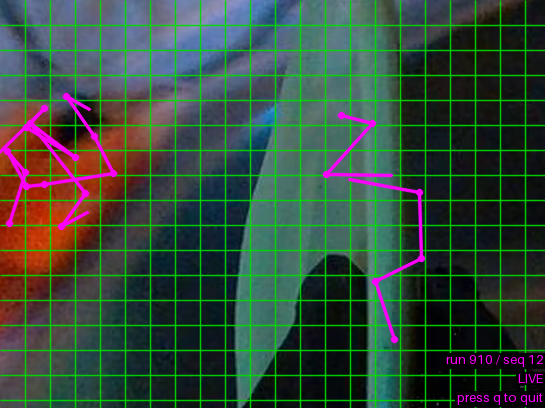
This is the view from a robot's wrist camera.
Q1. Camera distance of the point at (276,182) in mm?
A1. 193 mm

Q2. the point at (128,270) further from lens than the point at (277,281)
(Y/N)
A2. Y

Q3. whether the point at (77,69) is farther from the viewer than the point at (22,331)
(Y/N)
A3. Y

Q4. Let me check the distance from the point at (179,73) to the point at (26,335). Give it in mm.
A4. 224 mm

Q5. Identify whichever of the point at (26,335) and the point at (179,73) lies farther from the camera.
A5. The point at (179,73)

